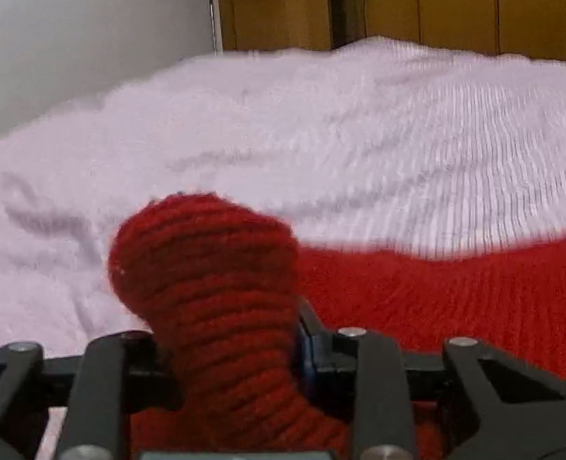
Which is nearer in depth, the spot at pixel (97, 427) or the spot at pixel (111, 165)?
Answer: the spot at pixel (97, 427)
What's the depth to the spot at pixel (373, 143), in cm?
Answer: around 61.7 centimetres
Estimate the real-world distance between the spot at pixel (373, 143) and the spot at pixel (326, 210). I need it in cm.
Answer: around 20.1 centimetres
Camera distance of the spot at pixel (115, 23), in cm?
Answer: around 248.1 centimetres
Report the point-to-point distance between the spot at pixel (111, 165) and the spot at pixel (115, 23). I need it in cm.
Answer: around 225.4 centimetres
